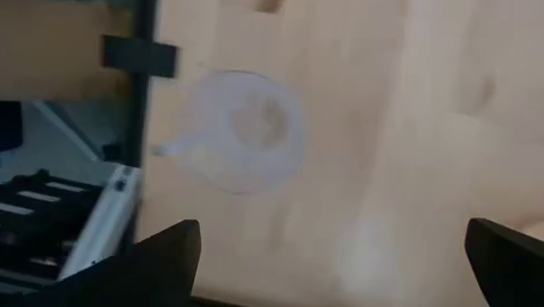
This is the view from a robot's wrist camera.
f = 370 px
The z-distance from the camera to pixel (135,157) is 0.314 m.
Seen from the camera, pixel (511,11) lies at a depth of 0.257 m.
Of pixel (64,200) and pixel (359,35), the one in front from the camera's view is pixel (359,35).
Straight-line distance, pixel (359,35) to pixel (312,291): 0.216 m.
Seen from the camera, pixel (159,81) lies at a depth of 0.299 m.
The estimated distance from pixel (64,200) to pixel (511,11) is 0.489 m.
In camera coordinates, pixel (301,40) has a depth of 0.280 m.
